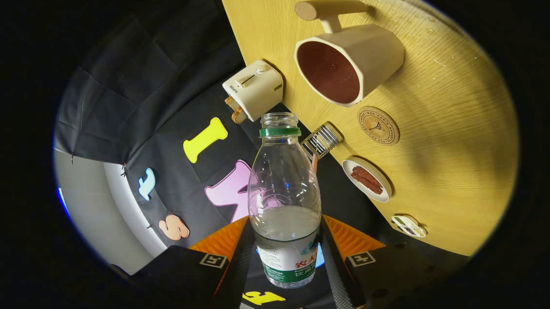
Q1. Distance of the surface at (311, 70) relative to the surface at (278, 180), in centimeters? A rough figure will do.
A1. approx. 14 cm

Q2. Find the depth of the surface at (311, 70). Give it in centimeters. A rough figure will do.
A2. approx. 15 cm

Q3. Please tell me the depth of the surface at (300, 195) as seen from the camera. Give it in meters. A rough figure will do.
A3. approx. 0.11 m

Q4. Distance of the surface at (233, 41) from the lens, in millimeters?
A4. approx. 685 mm

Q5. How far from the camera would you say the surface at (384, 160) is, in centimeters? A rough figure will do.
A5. approx. 31 cm

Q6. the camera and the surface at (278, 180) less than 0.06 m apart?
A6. no

